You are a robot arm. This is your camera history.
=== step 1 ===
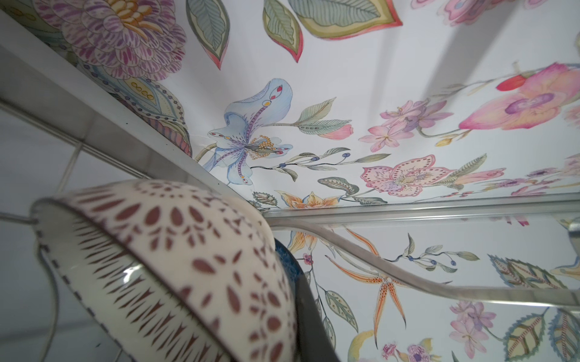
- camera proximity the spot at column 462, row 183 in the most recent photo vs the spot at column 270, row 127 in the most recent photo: The spot at column 270, row 127 in the most recent photo
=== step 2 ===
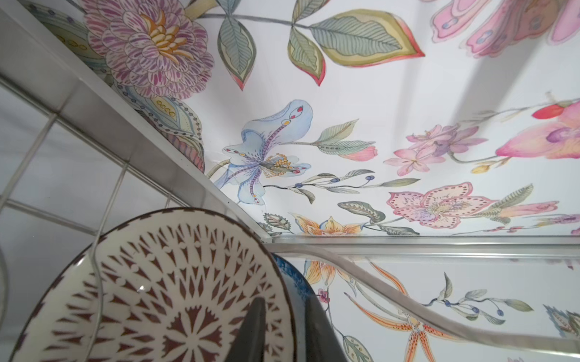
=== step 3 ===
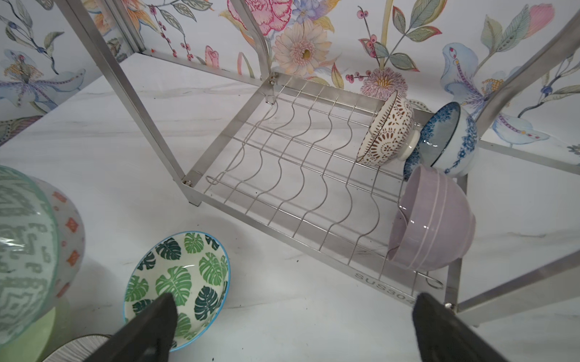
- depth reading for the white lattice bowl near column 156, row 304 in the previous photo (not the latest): 14 cm
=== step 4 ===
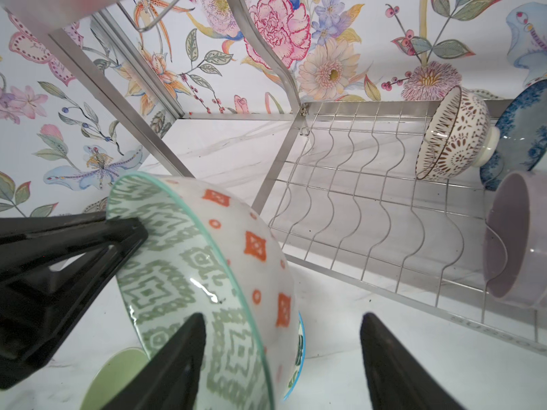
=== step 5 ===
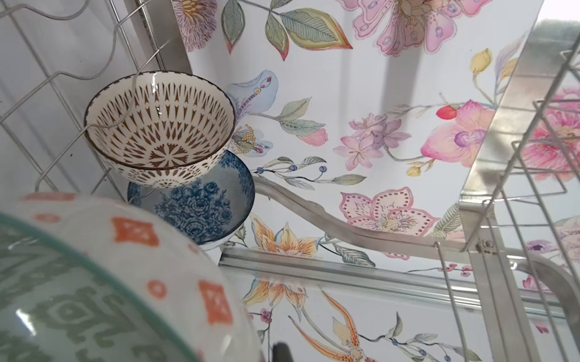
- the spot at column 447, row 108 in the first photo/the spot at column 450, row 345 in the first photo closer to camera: The spot at column 447, row 108 in the first photo
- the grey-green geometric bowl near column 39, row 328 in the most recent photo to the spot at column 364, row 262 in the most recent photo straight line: 58 cm
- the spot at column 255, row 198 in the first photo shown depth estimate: 47 cm
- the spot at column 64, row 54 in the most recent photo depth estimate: 19 cm
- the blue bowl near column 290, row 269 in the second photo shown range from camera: 19 cm
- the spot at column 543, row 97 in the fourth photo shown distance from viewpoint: 24 cm
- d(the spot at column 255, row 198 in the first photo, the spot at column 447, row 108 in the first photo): 37 cm
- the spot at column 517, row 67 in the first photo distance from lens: 18 cm
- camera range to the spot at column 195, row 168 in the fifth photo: 22 cm
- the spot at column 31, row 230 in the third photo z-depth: 20 cm
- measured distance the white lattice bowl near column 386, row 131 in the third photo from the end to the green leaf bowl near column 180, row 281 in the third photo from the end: 33 cm
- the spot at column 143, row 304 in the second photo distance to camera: 14 cm
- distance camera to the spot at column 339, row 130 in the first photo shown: 26 cm
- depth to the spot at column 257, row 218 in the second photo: 47 cm
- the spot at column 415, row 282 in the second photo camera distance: 50 cm
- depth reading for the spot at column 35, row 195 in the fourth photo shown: 56 cm
